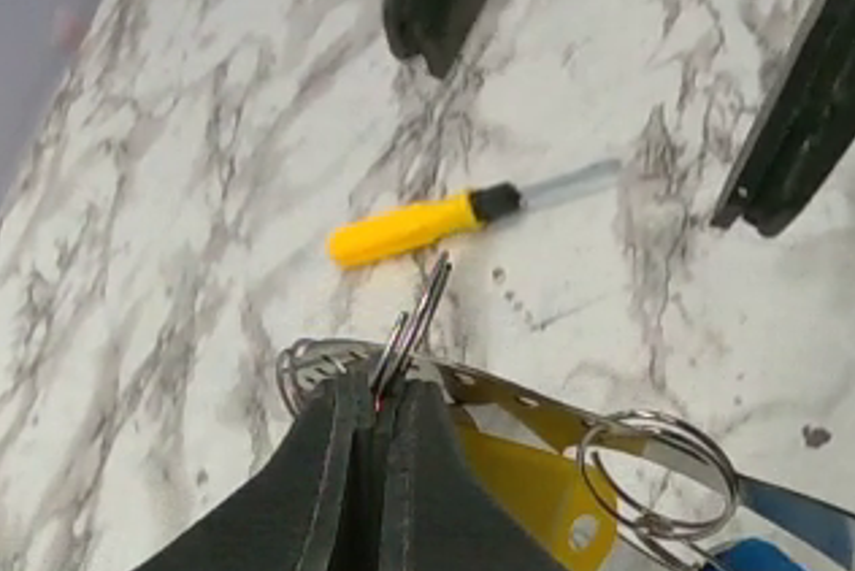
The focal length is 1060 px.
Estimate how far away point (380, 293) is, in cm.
48.7
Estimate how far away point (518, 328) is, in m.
0.431
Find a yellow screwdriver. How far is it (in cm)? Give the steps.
Location: (418, 225)
Opposite edges: (329, 253), (614, 161)
Span in the image = √((614 − 329)² + (253 − 161)²) = 299 px
Actual span ≈ 14.0 cm
Depth = focal length × actual span ÷ span in the image = 1060 × 14.0 ÷ 299 = 49.6 cm
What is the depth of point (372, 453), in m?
0.115
